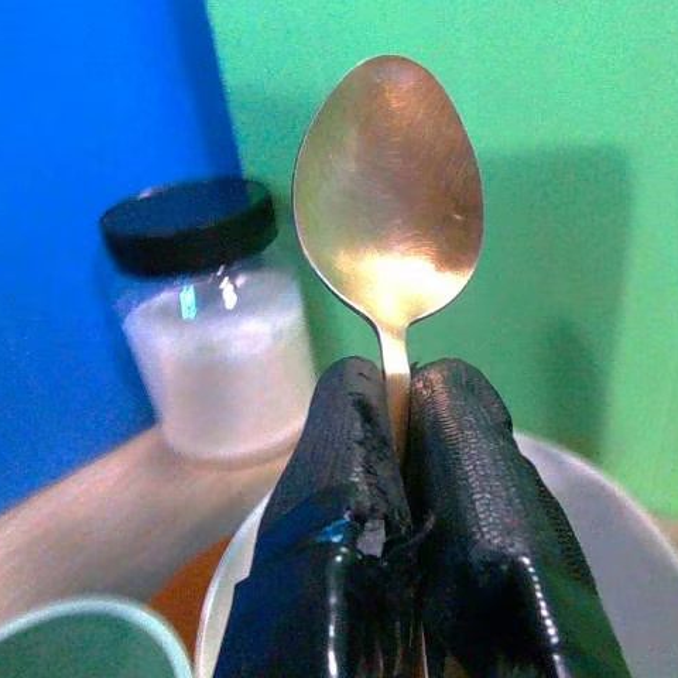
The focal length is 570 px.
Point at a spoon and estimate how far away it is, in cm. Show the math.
Position in the image: (389, 178)
Opposite edges: (327, 283), (482, 208)
Size in the image = √((482 − 327)² + (283 − 208)²) = 172 px
Real size ≈ 3.7 cm
Depth = focal length × real size ÷ size in the image = 570 × 3.7 ÷ 172 = 12.3 cm
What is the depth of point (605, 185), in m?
0.219
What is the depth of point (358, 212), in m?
0.116
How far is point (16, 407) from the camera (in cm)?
33.5
